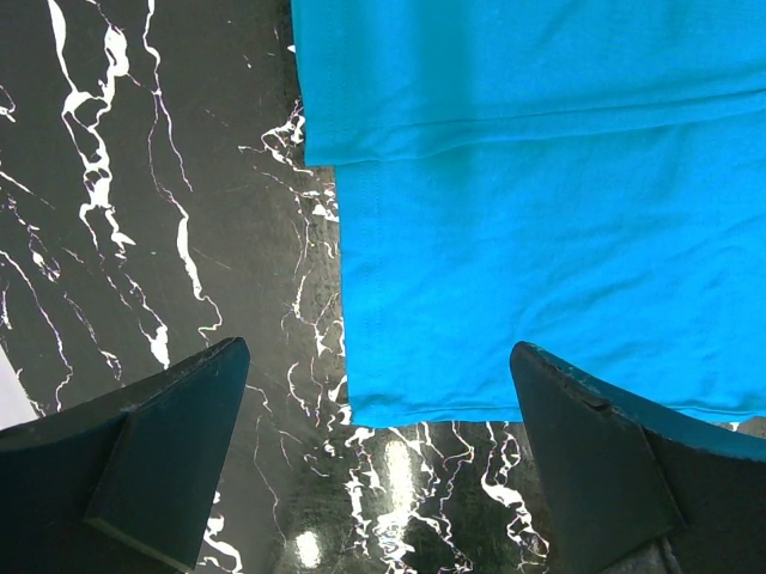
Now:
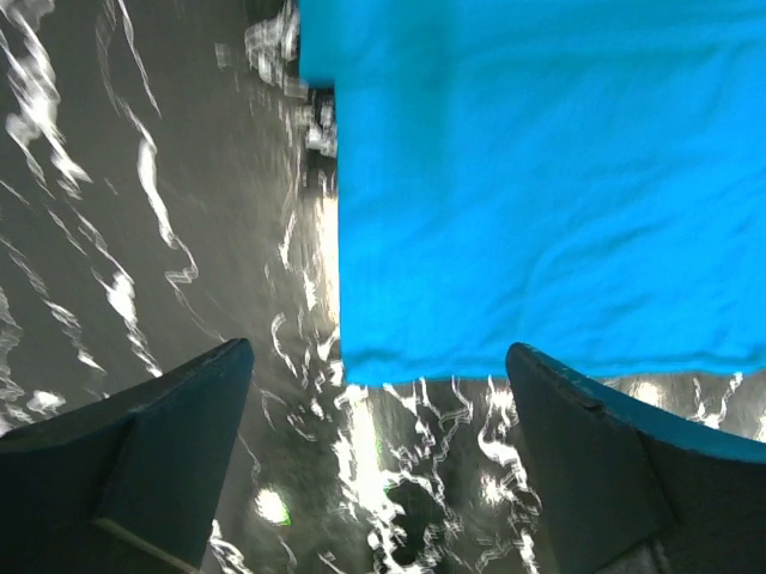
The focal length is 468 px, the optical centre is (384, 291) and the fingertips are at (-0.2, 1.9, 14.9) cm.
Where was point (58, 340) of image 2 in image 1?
[108, 382]
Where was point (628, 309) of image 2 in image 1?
[614, 358]
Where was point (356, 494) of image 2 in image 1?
[368, 532]
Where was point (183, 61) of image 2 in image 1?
[211, 147]
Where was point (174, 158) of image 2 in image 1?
[203, 228]
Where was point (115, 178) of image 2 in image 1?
[155, 244]
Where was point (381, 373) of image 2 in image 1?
[385, 415]
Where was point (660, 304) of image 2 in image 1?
[644, 353]
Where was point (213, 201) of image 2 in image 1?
[236, 264]
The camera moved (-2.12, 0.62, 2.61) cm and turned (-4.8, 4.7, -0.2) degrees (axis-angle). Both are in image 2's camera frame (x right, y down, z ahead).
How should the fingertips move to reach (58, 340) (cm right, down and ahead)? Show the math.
In image 1: (108, 382)
Lens distortion: small
Corrected for the turn = (108, 382) rotated by (4.8, -4.7, 0.2) degrees = (57, 345)
Disparity in y = 345 − 340 = 5 px, too small to triangulate
Depth by eye ≈ 26.2 cm
Right of the camera ≈ -18.5 cm
Down from the camera ≈ 2.8 cm
From the fingertips = (right, down, depth) − fingertips = (-18.5, 2.8, 26.2) − (-0.2, 1.9, 14.9) = (-18.3, 0.9, 11.3) cm
Between the fingers? no
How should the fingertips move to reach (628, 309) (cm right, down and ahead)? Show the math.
In image 1: (614, 358)
Lens distortion: small
Corrected for the turn = (614, 358) rotated by (4.8, -4.7, 0.2) degrees = (566, 317)
Disparity in x = 566 − 628 = -62 px
Pixels from centre = 566 − 384 = 182 px
Depth = (focal length × move right − pixels from centre × move ahead) ÷ disparity = (468 × (-2.12) − 182 × 2.61) ÷ (-62) = (-992.16 − 475.02) ÷ (-62) = -1467.18 ÷ (-62) = 23.7 cm
Right of the camera = (x − centre x) × depth ÷ focal length = (628 − 384) × 23.7 ÷ 468 = 12.4 cm
Down from the camera = (y − centre y) × depth ÷ focal length = (309 − 291) × 23.7 ÷ 468 = 0.9 cm
From the fingertips = (right, down, depth) − fingertips = (12.4, 0.9, 23.7) − (-0.2, 1.9, 14.9) = (12.6, -1.0, 8.8) cm
Between the fingers? no
